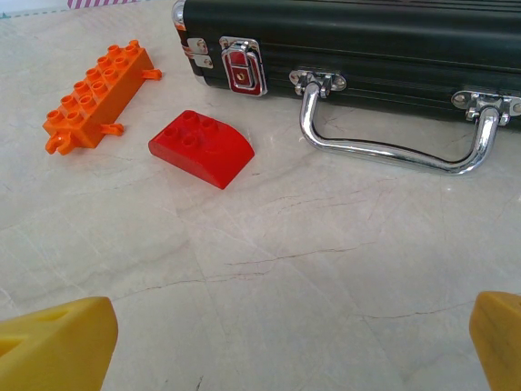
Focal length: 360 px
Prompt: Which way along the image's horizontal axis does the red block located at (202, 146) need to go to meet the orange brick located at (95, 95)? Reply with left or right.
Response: left

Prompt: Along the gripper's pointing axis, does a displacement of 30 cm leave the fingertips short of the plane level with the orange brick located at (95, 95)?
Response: no

